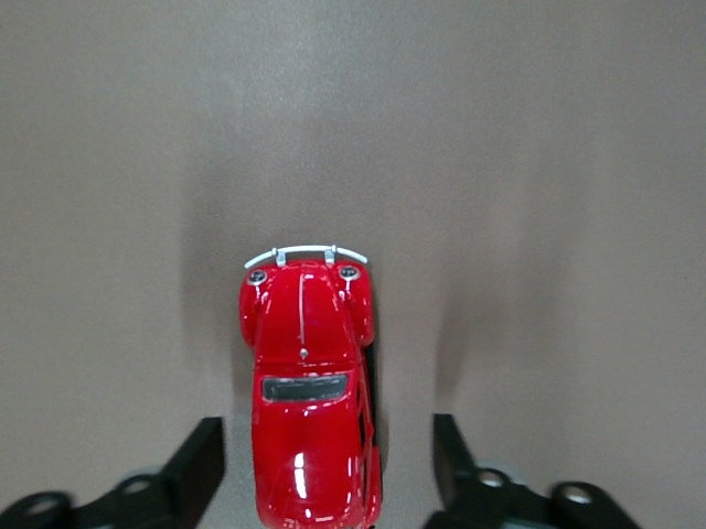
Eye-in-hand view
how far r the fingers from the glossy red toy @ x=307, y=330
~0.051 meters

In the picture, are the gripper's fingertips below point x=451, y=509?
no

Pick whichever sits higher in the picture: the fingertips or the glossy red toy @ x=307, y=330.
the glossy red toy @ x=307, y=330

